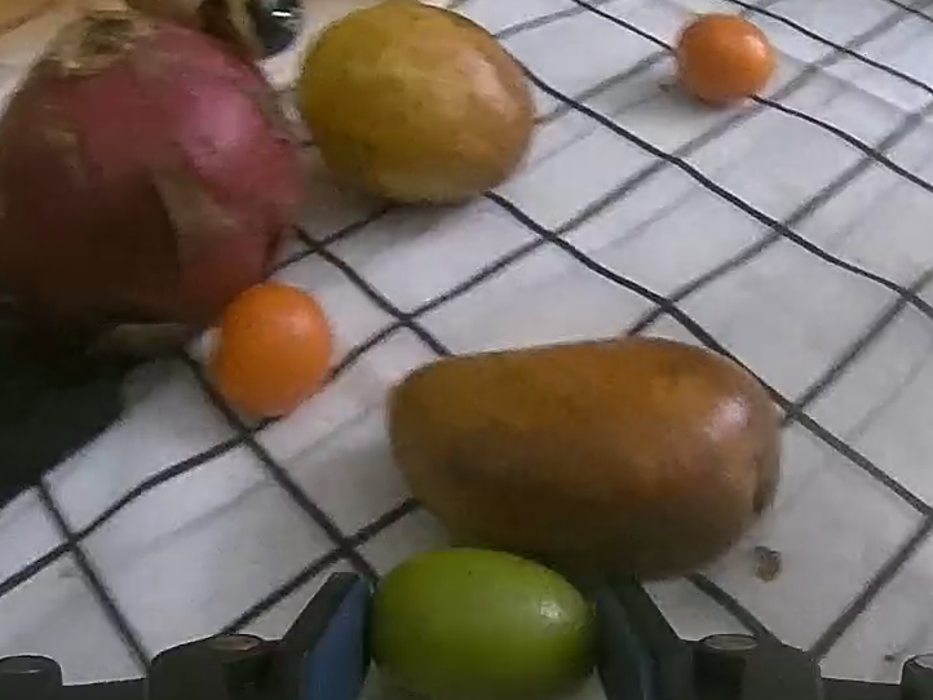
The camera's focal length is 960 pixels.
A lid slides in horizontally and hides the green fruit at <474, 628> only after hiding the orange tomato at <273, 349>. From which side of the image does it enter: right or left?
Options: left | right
left
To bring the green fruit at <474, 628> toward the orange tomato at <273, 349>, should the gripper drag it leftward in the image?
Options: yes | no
yes
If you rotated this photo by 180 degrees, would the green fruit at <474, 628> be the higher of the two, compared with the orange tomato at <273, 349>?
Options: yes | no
yes
